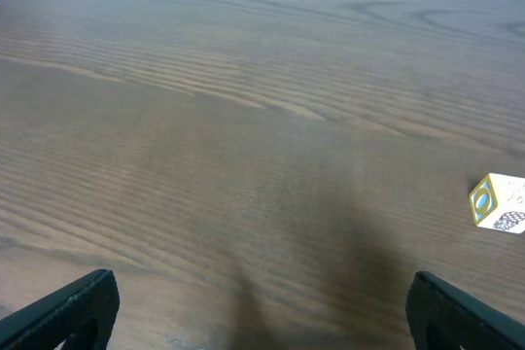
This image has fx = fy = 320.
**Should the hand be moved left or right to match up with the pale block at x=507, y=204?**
right

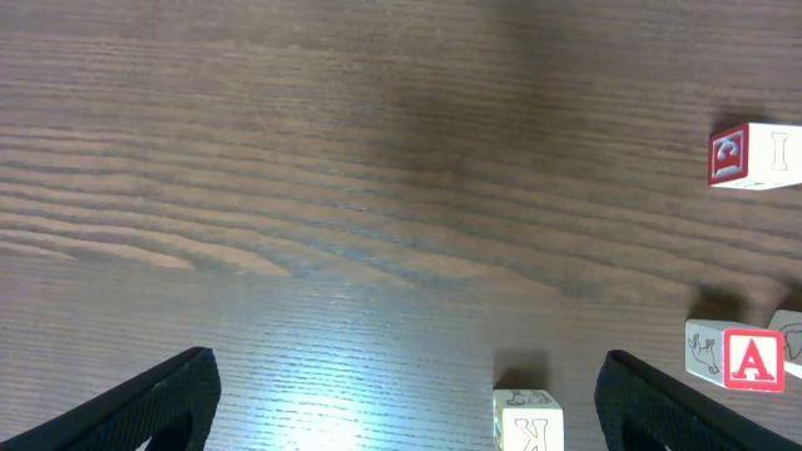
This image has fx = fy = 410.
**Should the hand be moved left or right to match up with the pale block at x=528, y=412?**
right

